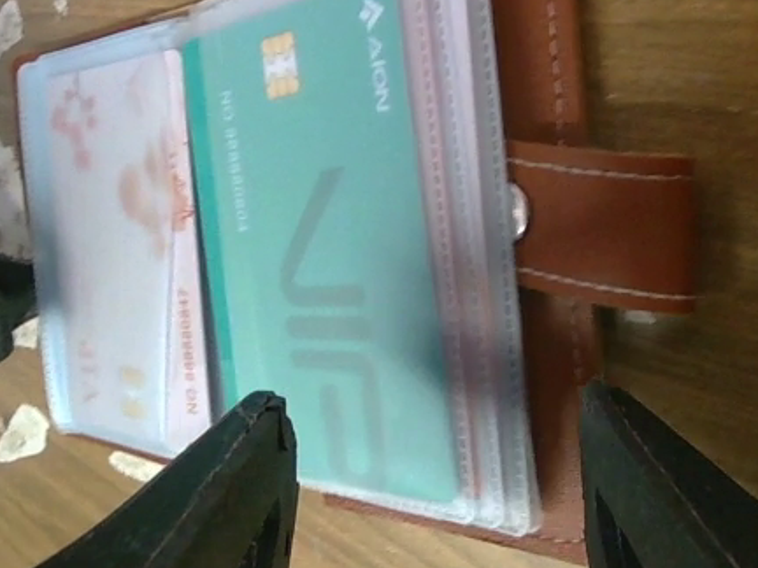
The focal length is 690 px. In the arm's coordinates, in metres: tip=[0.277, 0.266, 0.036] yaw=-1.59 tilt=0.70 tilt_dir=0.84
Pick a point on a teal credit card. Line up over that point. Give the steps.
Teal credit card: at (304, 146)
Spot straight below the gripper: (478, 405)
Gap right in the image ≈ -0.033 m
Gap up in the image ≈ 0.040 m
Image right, in the arm's axes = (cos(yaw), sin(yaw)) = (cos(-1.59), sin(-1.59)) = (-0.019, -1.000)
Image up, in the arm's axes = (-sin(yaw), cos(yaw)) = (1.000, -0.019)
Move = gap right × image right + gap up × image up = -0.033 × (-0.019, -1.000) + 0.040 × (1.000, -0.019) = (0.041, 0.032) m
New position = tip + move = (0.277, 0.266) + (0.041, 0.032) = (0.318, 0.298) m
Length of the move = √(0.041² + 0.032²) = 0.052 m
Lined up to begin with (within 0.02 m)? 0.052 ≥ 0.02, so no
